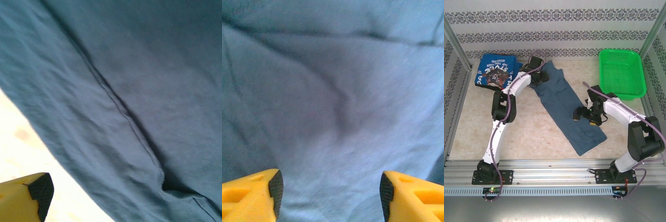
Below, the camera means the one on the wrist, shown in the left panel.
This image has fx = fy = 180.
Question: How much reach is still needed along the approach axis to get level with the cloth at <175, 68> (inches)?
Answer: 2.1 inches

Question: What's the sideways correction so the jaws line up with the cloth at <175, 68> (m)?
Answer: right: 0.025 meters

